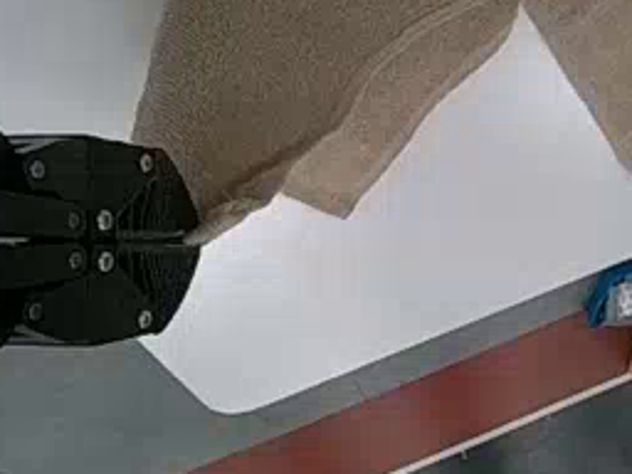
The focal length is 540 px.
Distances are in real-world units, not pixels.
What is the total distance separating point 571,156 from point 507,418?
2663 millimetres

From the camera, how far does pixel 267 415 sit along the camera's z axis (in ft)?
7.174

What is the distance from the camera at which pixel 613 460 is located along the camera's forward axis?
3730 millimetres

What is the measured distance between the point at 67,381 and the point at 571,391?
237.6cm

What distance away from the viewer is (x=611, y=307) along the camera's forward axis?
6.639 ft

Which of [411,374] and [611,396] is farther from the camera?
[611,396]

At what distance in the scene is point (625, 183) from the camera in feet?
1.555

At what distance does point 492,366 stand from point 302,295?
2104 mm

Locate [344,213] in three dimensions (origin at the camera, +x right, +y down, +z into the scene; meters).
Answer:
(0.024, -0.019, 0.426)

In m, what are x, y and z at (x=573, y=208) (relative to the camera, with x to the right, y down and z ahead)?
(0.243, -0.027, 0.480)

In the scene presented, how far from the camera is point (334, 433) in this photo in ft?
7.909

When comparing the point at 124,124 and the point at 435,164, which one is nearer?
the point at 124,124

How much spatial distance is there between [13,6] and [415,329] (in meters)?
0.428

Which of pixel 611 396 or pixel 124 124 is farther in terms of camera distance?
pixel 611 396

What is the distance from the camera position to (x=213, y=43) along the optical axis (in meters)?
0.307

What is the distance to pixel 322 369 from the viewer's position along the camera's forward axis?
0.565m

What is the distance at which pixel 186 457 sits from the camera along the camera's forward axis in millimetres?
2255

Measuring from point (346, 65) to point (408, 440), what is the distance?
262.0cm

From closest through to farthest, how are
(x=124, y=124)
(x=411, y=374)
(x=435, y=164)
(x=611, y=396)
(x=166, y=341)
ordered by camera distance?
(x=124, y=124)
(x=435, y=164)
(x=166, y=341)
(x=411, y=374)
(x=611, y=396)

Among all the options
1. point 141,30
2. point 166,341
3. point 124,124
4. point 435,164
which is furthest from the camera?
point 166,341

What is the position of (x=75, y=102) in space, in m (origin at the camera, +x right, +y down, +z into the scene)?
(-0.137, -0.077, 0.325)

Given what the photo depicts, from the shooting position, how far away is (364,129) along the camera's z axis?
1.236ft

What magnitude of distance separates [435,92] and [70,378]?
5.669 ft
